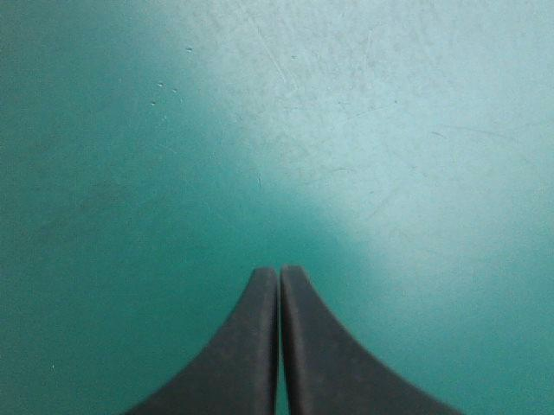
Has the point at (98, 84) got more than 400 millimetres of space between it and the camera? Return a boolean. False
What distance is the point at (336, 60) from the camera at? Approx. 274 millimetres
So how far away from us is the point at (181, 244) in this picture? Approx. 277 millimetres
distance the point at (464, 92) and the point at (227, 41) Approx. 153 millimetres
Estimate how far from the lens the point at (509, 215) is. Approx. 259 millimetres
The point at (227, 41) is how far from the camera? Approx. 280 millimetres
